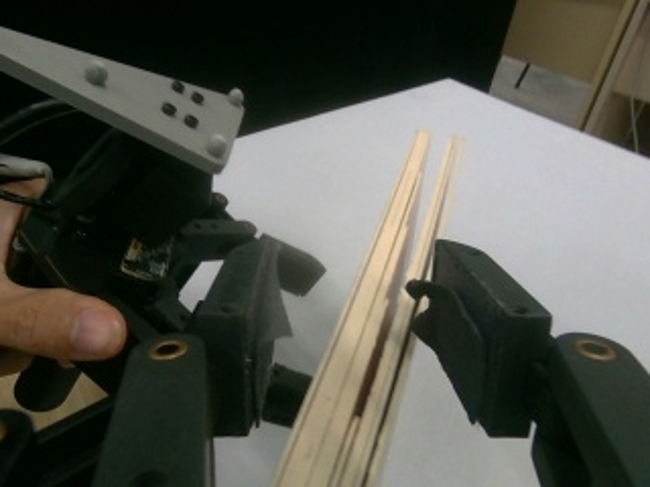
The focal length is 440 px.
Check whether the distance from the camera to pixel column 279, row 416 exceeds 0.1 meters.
Yes.
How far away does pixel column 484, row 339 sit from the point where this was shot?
Depth: 0.076 meters.
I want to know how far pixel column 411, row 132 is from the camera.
Its depth is about 0.463 meters.
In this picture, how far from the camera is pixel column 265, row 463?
About 0.206 meters from the camera.
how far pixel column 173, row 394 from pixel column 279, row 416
0.116 meters or so.
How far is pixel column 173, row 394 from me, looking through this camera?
Around 0.056 meters.
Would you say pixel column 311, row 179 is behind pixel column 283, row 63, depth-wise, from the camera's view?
No.
